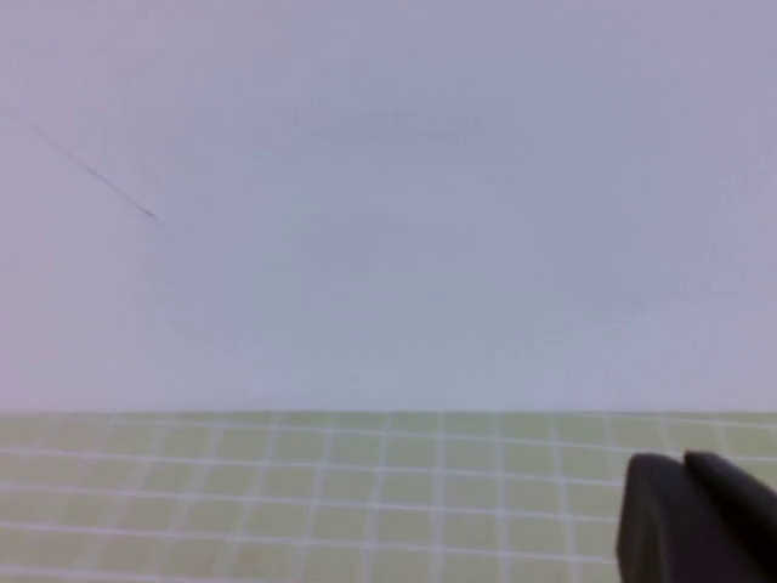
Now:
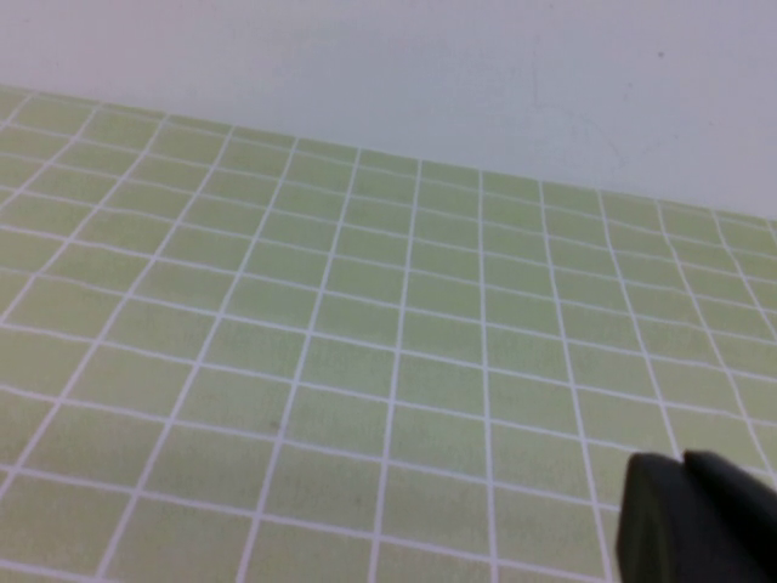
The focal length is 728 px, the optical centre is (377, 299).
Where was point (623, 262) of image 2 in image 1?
hidden
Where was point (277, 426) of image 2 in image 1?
out of view
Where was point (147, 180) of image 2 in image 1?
[172, 497]
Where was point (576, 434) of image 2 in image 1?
out of view
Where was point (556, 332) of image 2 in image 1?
out of view
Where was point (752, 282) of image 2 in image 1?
hidden
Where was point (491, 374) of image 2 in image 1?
out of view
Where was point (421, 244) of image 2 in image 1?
[420, 524]
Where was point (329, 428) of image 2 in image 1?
out of view
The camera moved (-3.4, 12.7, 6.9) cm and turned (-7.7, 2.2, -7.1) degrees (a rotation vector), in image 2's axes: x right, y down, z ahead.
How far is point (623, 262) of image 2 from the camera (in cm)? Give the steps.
Match in image 1: hidden, so can't triangulate
Estimated depth: about 52.0 cm
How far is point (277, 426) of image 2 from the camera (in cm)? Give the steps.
Match in image 1: out of view, so can't triangulate
Estimated depth: about 33.1 cm
